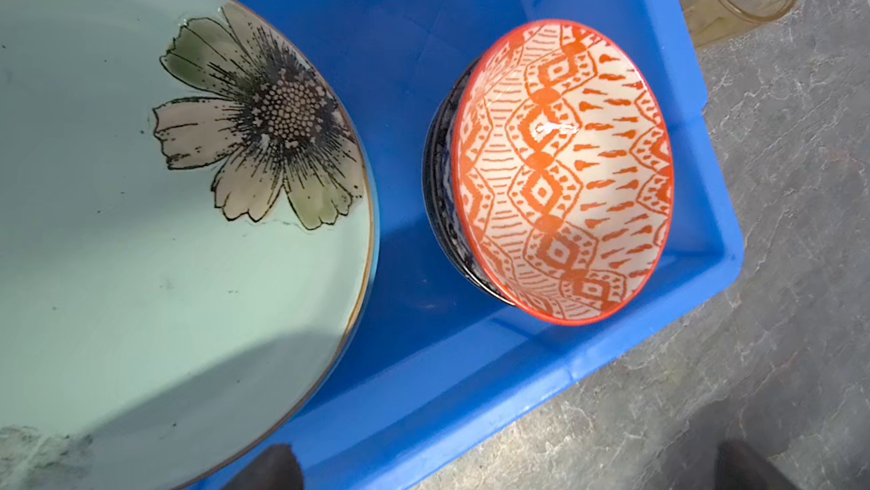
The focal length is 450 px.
Is a small leftward camera yaw a good way to centre the pale green flower plate seen at x=114, y=245?
Answer: Yes
Of the two sideways gaps around the pale green flower plate seen at x=114, y=245, is the gap to the left border the smaller one?
Answer: Yes
